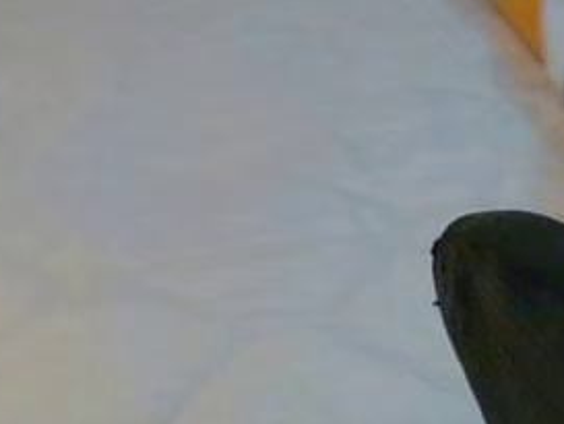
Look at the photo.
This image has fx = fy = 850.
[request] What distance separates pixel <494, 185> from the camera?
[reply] 44.8 cm
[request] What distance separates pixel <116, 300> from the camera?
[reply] 43.1 cm
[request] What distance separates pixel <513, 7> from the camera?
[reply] 54.6 cm
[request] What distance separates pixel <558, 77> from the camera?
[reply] 47.8 cm
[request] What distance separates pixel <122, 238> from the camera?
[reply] 47.0 cm
